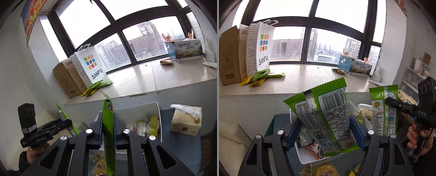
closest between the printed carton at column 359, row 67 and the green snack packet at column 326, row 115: The green snack packet.
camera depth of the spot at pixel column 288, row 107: 39 cm.
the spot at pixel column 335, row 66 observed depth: 95 cm.
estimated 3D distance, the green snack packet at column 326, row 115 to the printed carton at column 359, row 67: 80 cm.
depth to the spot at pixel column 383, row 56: 66 cm.
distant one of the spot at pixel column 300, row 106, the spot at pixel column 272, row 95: The spot at pixel column 272, row 95.
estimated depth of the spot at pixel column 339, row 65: 89 cm.
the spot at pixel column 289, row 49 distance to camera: 70 cm.
